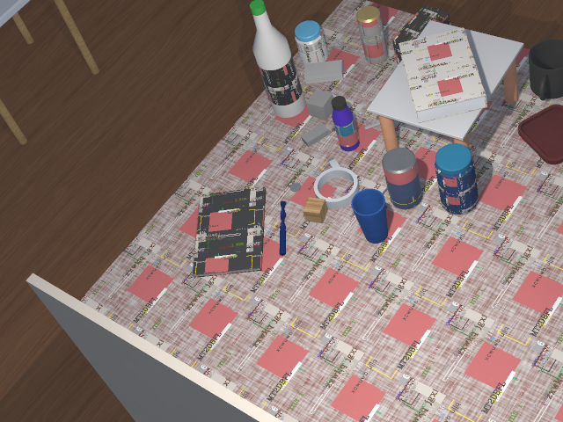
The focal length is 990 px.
the mug at pixel x=546, y=60 depth (from camera) = 6.9 feet.
closer to viewer pixel x=62, y=106 vs the bottle at pixel x=276, y=65 = The bottle at pixel x=276, y=65.
the mug at pixel x=546, y=60 → the bottle at pixel x=276, y=65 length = 1.9 feet.
pixel x=427, y=7-the cup at pixel x=371, y=214 closer to camera = The cup at pixel x=371, y=214.
